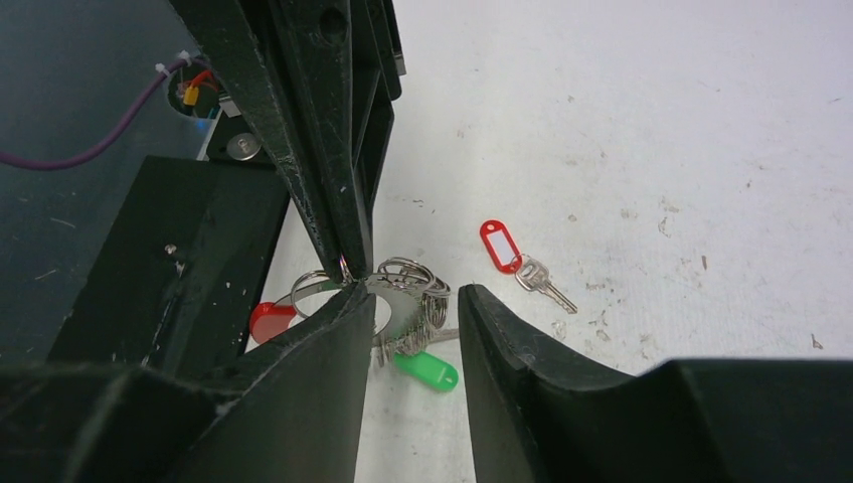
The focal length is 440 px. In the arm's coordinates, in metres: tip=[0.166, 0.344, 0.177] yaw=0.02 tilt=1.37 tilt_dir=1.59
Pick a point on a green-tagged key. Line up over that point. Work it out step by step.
Green-tagged key: pixel (421, 366)
Where the gripper would land: (414, 387)
Gap right in the image ≈ 0.005 m
Gap up in the image ≈ 0.012 m
Image right, in the arm's axes = (cos(yaw), sin(yaw)) = (cos(0.02), sin(0.02)) = (1.000, 0.020)
Image up, in the arm's axes = (-sin(yaw), cos(yaw)) = (-0.020, 1.000)
Move = gap right × image right + gap up × image up = 0.005 × (1.000, 0.020) + 0.012 × (-0.020, 1.000) = (0.005, 0.012) m
Target = tip + move = (0.166, 0.344) + (0.005, 0.012) = (0.171, 0.356) m
Distance to move = √(0.005² + 0.012²) = 0.013 m
Already lined up (within 0.02 m)? 0.013 < 0.02, so yes
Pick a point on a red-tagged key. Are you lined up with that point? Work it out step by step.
Red-tagged key: pixel (496, 236)
Where the gripper would land: (414, 387)
Gap right in the image ≈ 0.065 m
Gap up in the image ≈ 0.118 m
Image right, in the arm's axes = (cos(yaw), sin(yaw)) = (cos(0.02), sin(0.02)) = (1.000, 0.020)
Image up, in the arm's axes = (-sin(yaw), cos(yaw)) = (-0.020, 1.000)
Move = gap right × image right + gap up × image up = 0.065 × (1.000, 0.020) + 0.118 × (-0.020, 1.000) = (0.063, 0.119) m
Target = tip + move = (0.166, 0.344) + (0.063, 0.119) = (0.229, 0.463) m
Distance to move = √(0.063² + 0.119²) = 0.135 m
Lined up (within 0.02 m)? 0.135 ≥ 0.02, so no
